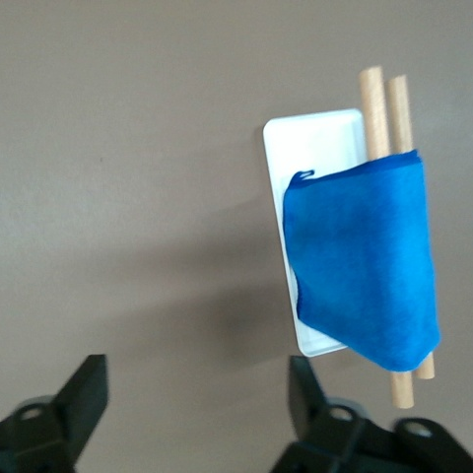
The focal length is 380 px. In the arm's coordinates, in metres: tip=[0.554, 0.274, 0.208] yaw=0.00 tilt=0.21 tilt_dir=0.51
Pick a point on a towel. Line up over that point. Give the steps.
Towel: pixel (355, 224)
Spot straight below the gripper: (173, 308)
Gap right in the picture ≈ 0.127 m
Gap up in the picture ≈ 0.074 m
Picture right, in the arm's axes = (cos(yaw), sin(yaw)) = (cos(0.00), sin(0.00)) = (1.000, 0.000)
Picture up, in the arm's axes = (-sin(yaw), cos(yaw)) = (0.000, 1.000)
Move = gap right × picture right + gap up × picture up = 0.127 × (1.000, 0.000) + 0.074 × (0.000, 1.000) = (0.127, 0.074) m
Goal = tip + move = (0.554, 0.274) + (0.127, 0.074) = (0.681, 0.348) m
Distance to move = √(0.127² + 0.074²) = 0.147 m
Lined up before moving (within 0.02 m)? 0.147 ≥ 0.02, so no
